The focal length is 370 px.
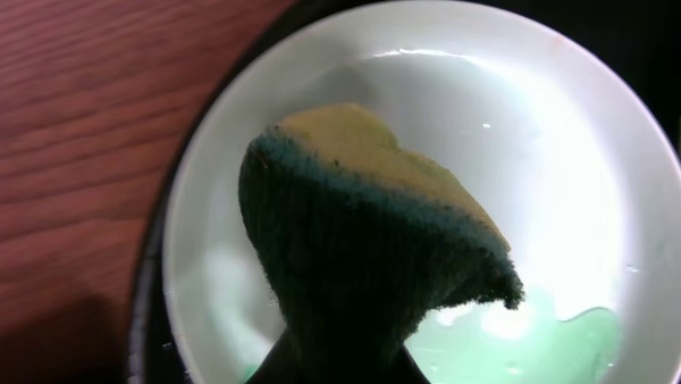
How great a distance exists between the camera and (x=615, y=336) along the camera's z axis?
0.139 m

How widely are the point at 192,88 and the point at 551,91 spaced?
0.151 m

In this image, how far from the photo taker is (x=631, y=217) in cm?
13.9

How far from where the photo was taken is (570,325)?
0.141 m

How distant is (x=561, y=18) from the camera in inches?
6.01

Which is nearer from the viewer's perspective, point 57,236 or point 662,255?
point 662,255

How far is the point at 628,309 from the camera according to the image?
13.9cm

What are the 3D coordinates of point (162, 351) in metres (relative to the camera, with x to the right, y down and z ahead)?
(-0.074, 0.066, 0.152)

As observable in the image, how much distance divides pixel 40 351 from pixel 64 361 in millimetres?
13

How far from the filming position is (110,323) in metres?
0.166

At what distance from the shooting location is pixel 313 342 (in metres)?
0.062

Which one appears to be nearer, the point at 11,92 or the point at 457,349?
the point at 457,349

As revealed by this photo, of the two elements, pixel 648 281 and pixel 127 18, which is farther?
pixel 127 18

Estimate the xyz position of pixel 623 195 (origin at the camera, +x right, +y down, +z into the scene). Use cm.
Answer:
(10.8, 0.1, 13.9)

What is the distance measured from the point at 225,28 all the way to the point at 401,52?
82mm

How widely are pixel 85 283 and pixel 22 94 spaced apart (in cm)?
9.6

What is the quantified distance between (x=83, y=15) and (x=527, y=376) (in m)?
0.251

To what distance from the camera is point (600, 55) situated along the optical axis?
151 mm

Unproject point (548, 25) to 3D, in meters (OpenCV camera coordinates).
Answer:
(0.087, -0.069, 0.153)

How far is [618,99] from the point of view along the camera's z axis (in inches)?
5.39

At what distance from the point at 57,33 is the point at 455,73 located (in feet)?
0.610
